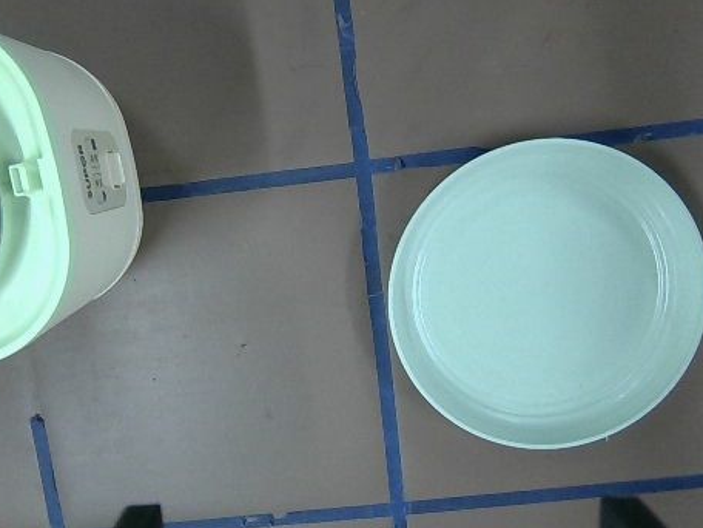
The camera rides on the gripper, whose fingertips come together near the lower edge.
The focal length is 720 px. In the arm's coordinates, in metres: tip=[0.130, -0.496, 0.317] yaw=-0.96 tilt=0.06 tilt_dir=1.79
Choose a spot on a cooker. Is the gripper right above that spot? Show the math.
Cooker: pixel (90, 218)
Spot straight below the gripper: (368, 298)
Gap right in the picture: about -0.138 m
Gap up in the picture: about 0.061 m
Picture right, in the arm's axes = (cos(yaw), sin(yaw)) = (cos(-0.96), sin(-0.96)) = (0.574, -0.819)
Picture up, in the arm's axes = (-sin(yaw), cos(yaw)) = (0.819, 0.574)
Move = gap right * picture right + gap up * picture up = -0.138 * (0.574, -0.819) + 0.061 * (0.819, 0.574) = (-0.029, 0.148) m
New position = tip + move = (0.130, -0.496) + (-0.029, 0.148) = (0.101, -0.348) m
Distance to move = sqrt((-0.029)^2 + 0.148^2) = 0.151 m
Lined up (within 0.02 m)? 0.151 >= 0.02, so no
